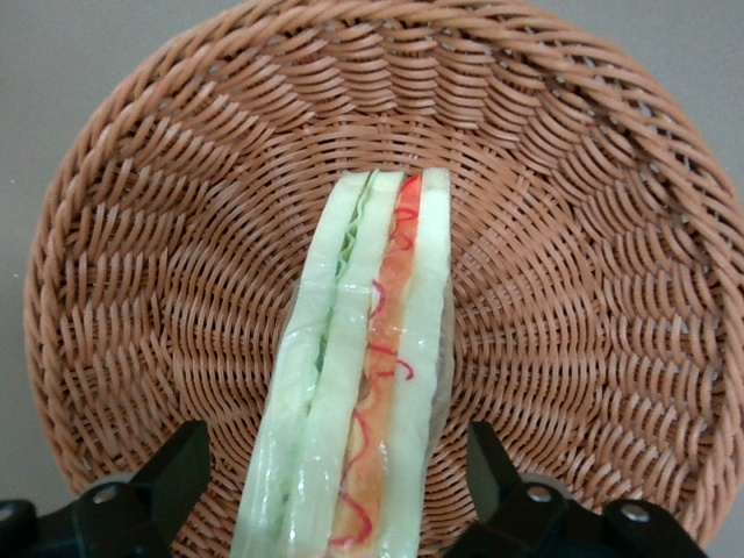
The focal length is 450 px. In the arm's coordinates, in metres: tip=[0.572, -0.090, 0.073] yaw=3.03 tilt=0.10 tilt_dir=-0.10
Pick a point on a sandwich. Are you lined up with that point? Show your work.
Sandwich: pixel (372, 348)
Going straight down, the gripper lands at: (341, 429)
Error right in the picture ≈ 0.014 m
Error up in the picture ≈ 0.038 m
Picture right, in the arm's axes = (cos(yaw), sin(yaw)) = (cos(3.03), sin(3.03)) = (-0.994, 0.111)
Picture up, in the arm's axes = (-sin(yaw), cos(yaw)) = (-0.111, -0.994)
Move = error right * picture right + error up * picture up = 0.014 * (-0.994, 0.111) + 0.038 * (-0.111, -0.994) = (-0.018, -0.036) m
Target = tip + move = (0.572, -0.090) + (-0.018, -0.036) = (0.554, -0.126) m
Distance to move = sqrt((-0.018)^2 + (-0.036)^2) = 0.040 m
Lined up (within 0.02 m)? 0.040 >= 0.02, so no
